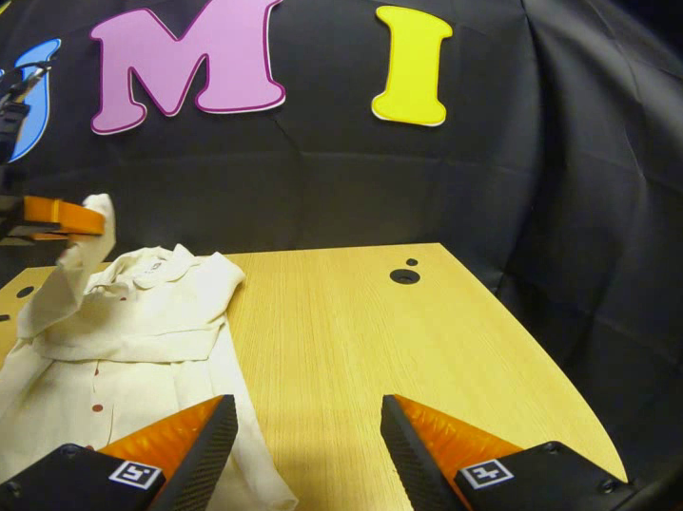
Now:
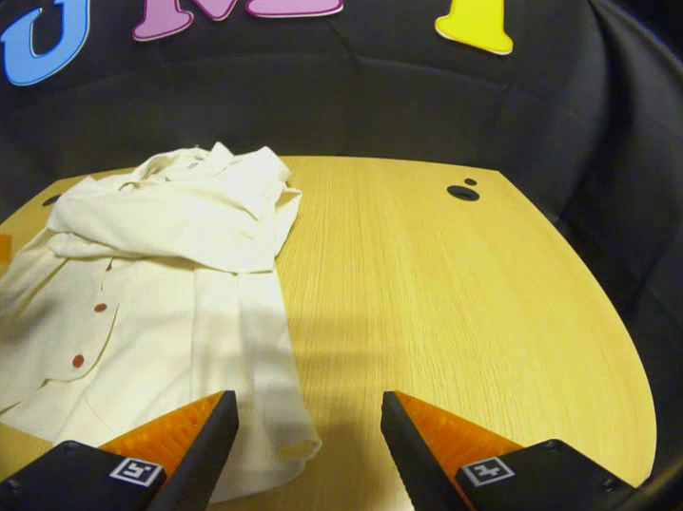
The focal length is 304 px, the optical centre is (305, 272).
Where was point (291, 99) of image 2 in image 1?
[241, 199]
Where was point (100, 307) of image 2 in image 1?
[97, 407]
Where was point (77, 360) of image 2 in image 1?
hidden
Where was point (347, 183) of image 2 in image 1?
[298, 280]
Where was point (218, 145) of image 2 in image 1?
[178, 246]
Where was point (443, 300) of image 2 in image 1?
[388, 387]
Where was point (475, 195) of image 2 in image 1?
[415, 276]
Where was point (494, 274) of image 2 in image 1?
[433, 355]
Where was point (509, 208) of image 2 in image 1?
[448, 281]
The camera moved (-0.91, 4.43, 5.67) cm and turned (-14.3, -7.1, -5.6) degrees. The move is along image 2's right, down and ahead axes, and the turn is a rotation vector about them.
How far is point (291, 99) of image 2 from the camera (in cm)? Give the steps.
In image 1: (241, 199)
Lens distortion: too large to triangulate
Depth by eye ≈ 45.1 cm
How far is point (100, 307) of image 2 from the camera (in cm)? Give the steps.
In image 1: (97, 407)
Lens distortion: too large to triangulate
Depth by eye ≈ 25.5 cm
